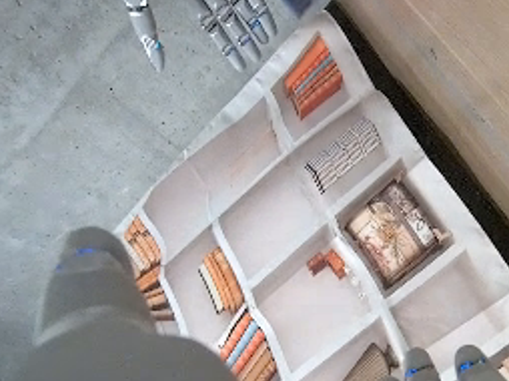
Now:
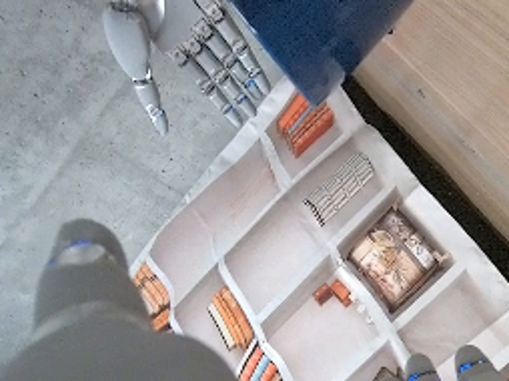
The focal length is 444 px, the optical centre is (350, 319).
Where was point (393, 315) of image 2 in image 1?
[387, 291]
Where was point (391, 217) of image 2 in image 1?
[393, 189]
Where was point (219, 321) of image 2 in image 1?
[209, 283]
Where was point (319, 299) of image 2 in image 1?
[313, 269]
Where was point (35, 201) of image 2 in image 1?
[27, 142]
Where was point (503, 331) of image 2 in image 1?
[498, 317]
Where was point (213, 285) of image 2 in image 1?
[206, 246]
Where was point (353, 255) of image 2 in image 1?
[351, 226]
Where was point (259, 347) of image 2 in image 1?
[248, 313]
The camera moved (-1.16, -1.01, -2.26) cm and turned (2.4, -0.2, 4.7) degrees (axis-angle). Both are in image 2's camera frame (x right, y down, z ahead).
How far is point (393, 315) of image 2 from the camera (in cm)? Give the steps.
Match in image 1: (387, 291)
Lens distortion: small
With the camera's turn undone = (387, 291) rotated by (-2.4, 0.2, -4.7) degrees = (387, 307)
Parallax in y = 307 - 315 = -8 px, too small to triangulate
Depth by eye ~ 74.0 cm
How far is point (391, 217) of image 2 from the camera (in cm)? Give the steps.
Match in image 1: (393, 189)
Lens distortion: small, but non-square pixels can throw off triangulation
Depth by eye ~ 74.2 cm
